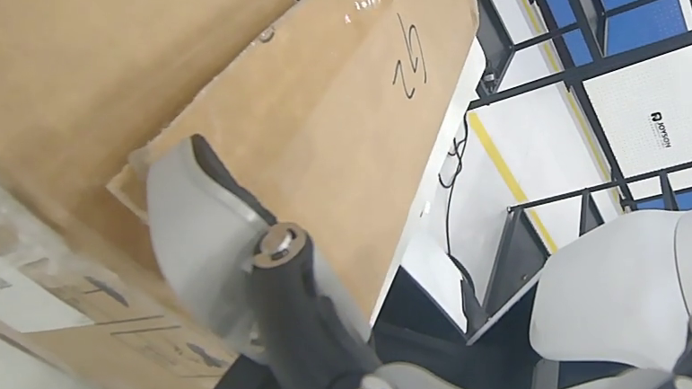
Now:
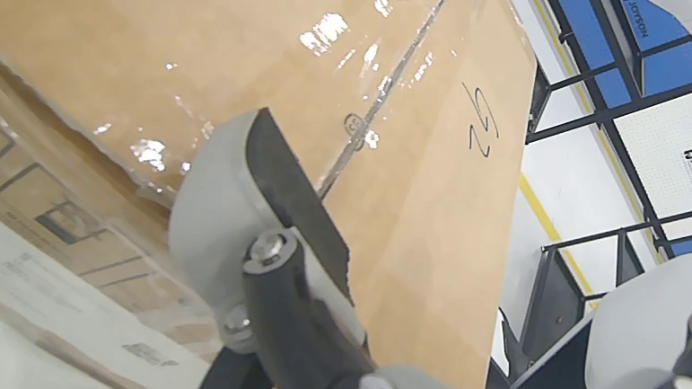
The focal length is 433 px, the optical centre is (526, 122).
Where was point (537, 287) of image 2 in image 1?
[502, 246]
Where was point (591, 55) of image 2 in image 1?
[558, 14]
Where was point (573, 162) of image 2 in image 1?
[540, 122]
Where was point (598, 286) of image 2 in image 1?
[562, 243]
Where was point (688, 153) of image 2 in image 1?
[655, 115]
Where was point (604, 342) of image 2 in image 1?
[549, 297]
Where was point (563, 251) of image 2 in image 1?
[529, 212]
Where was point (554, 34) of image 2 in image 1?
out of view
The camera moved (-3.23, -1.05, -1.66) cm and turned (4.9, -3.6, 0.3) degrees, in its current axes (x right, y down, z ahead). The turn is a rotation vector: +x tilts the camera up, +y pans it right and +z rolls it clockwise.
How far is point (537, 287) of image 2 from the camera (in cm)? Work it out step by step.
Match in image 1: (502, 246)
Lens distortion: small
With the camera's turn undone = (502, 246) rotated by (-4.9, 3.6, -0.3) degrees = (530, 287)
Parallax in x = 530 - 537 = -7 px, too small to triangulate
Depth by eye ≈ 179.3 cm
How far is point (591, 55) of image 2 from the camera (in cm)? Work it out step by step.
Match in image 1: (558, 14)
Lens distortion: small
With the camera's turn undone = (558, 14) rotated by (-4.9, 3.6, -0.3) degrees = (584, 52)
Parallax in x = 584 - 591 = -7 px, too small to triangulate
Depth by eye ≈ 311.1 cm
